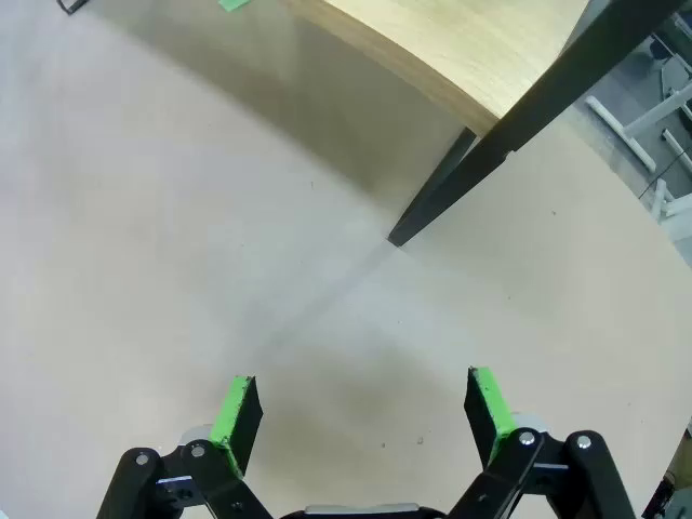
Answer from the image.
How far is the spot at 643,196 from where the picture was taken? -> 1.309 m
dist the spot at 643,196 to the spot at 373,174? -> 1.647 m
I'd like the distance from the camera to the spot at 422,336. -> 0.262 m
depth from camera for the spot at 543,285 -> 0.280 m
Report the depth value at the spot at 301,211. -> 0.264 m
